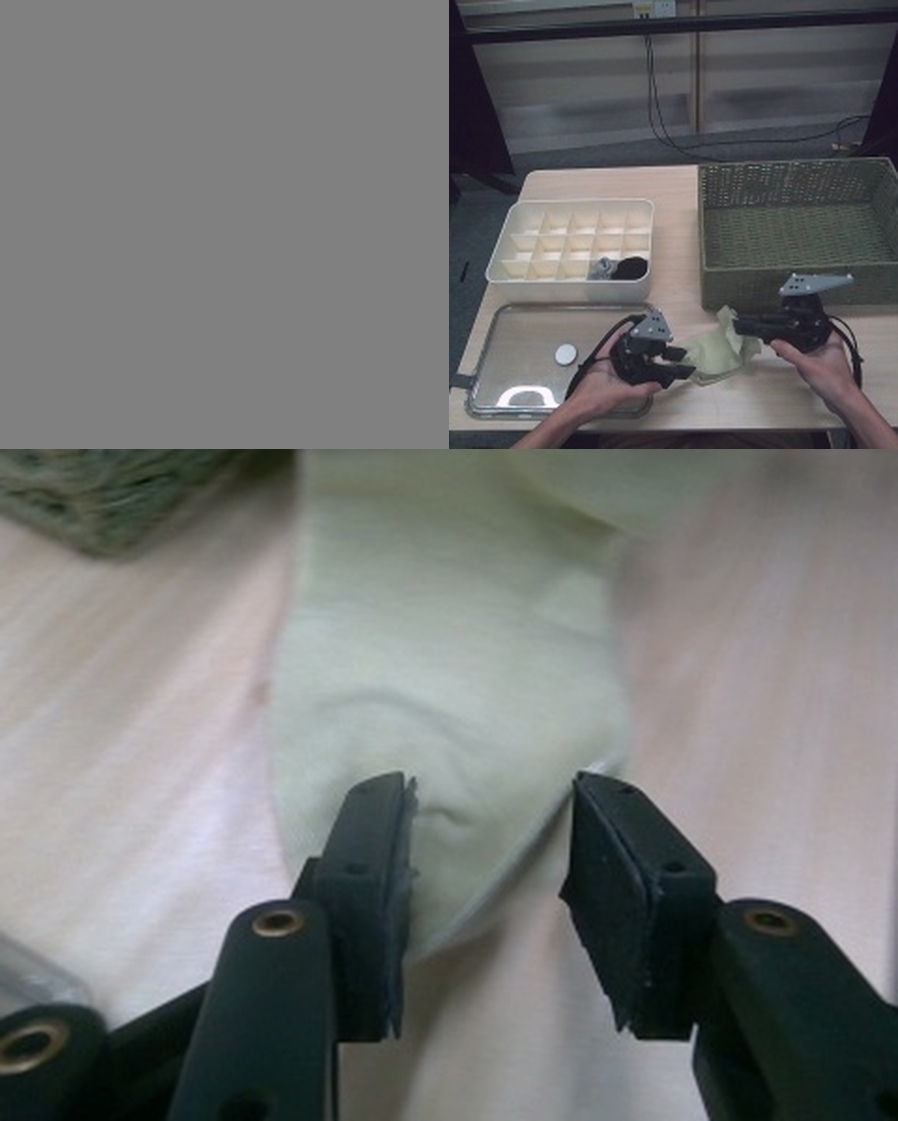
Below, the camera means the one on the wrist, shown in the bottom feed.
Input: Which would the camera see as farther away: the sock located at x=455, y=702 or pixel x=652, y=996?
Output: sock located at x=455, y=702
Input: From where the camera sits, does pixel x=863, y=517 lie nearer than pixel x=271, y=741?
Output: No.
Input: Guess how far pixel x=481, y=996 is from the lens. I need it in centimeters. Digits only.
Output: 11.3
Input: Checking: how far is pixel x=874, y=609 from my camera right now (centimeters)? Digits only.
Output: 18.9
